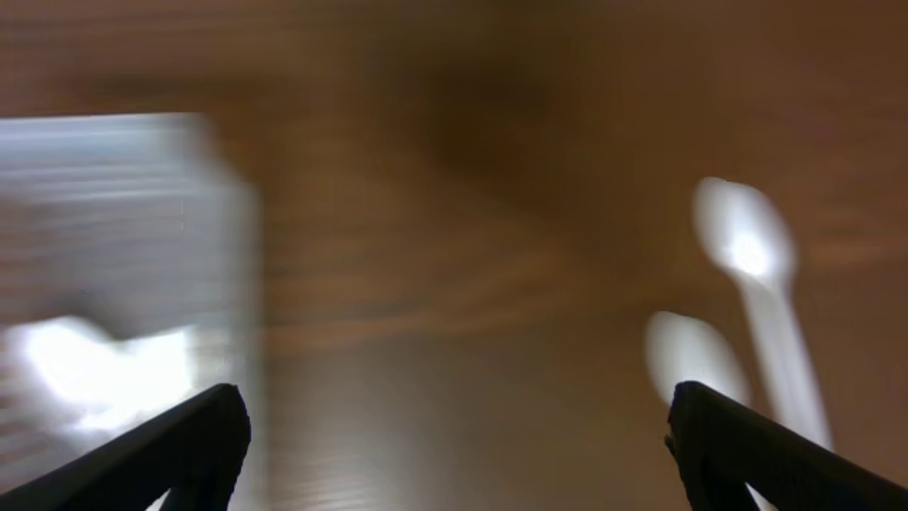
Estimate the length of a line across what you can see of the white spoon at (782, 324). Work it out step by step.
Actual size ≈ 16.7 cm
Opposite edges: (719, 179), (829, 431)
Size in the image = √((829 - 719)² + (431 - 179)²) = 275 px
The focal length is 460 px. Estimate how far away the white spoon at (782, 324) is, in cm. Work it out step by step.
Distance from the camera = focal length · actual size / size in the image = 460 · 16.7 / 275 = 27.9 cm
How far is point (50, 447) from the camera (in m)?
0.245
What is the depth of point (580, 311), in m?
0.272
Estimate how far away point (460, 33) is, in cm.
28.0
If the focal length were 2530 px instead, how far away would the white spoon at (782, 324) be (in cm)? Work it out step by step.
Distance from the camera = focal length · actual size / size in the image = 2530 · 16.7 / 275 = 153.6 cm
